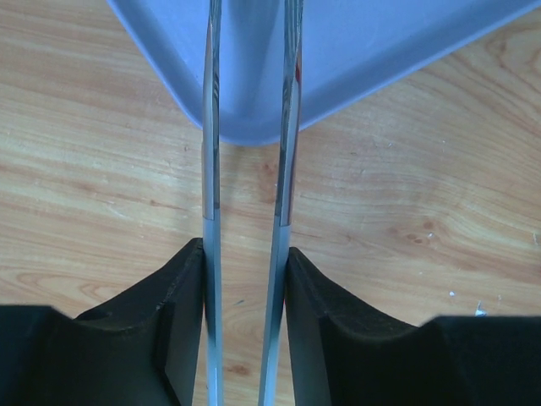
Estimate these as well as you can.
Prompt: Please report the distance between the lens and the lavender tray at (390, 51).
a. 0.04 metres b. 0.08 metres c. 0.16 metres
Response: c

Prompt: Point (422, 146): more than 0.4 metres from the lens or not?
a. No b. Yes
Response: a

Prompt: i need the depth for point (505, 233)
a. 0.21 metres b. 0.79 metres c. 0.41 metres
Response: a

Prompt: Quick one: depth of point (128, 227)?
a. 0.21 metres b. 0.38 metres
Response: a

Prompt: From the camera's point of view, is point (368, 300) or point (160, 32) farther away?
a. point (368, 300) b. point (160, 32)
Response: a

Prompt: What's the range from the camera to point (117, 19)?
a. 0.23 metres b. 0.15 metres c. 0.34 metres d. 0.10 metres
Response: b

